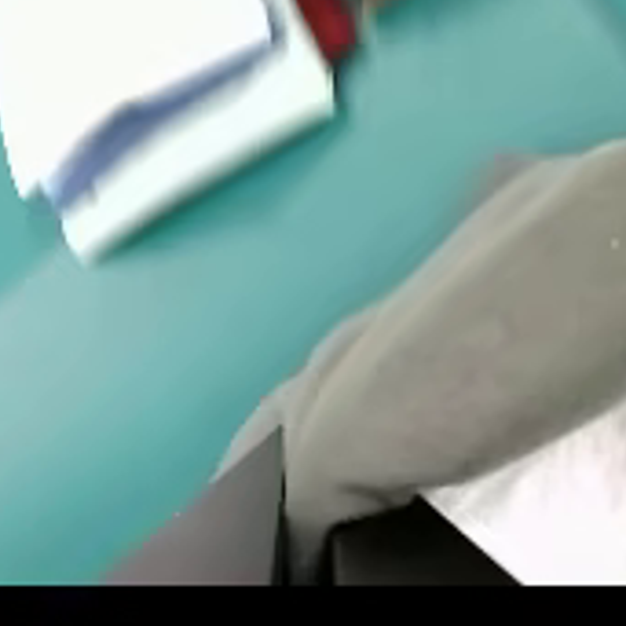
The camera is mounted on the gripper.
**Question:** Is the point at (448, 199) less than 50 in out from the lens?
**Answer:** yes

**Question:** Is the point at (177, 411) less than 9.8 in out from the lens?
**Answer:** no

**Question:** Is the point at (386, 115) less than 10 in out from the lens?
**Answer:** no

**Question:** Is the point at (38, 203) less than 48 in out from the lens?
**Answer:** yes

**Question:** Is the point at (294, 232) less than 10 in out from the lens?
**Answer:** no

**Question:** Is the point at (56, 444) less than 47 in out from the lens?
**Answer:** yes

